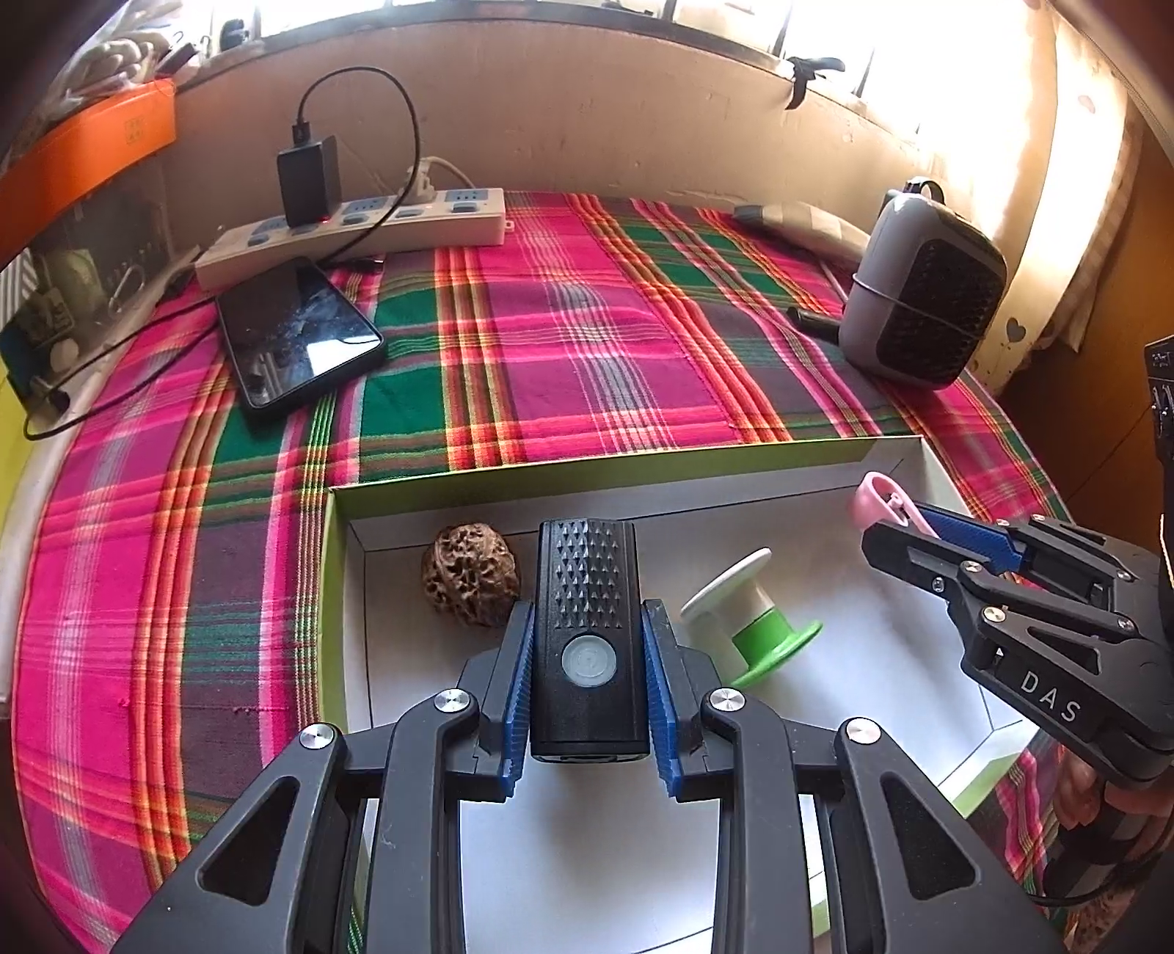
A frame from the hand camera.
In an unmirrored copy of the camera image, which side of the pink clip @ <878, 498> would the brown bumpy walnut @ <467, 571> appear on: right or left? Left.
Advising a photographer using on-camera flash on two matching objects: which risks being overexposed, the brown bumpy walnut @ <467, 571> or the power strip @ <462, 216>? The brown bumpy walnut.
Turn the photo upside down with a half-turn. Is the phone @ <295, 339> then to the right or left of the round button @ <588, 657>? Right.
If I pad the canvas so the phone @ <295, 339> ends up centred, which side needs no padding, left or right? Right.
To drag the pink clip @ <878, 498> away from the centre of the photo, which way should it be pulled, right or left? Right.
Comparing closeness to the camera, which of these claims is accurate: the phone @ <295, 339> is nearer or the brown bumpy walnut @ <467, 571> is nearer? The brown bumpy walnut is nearer.
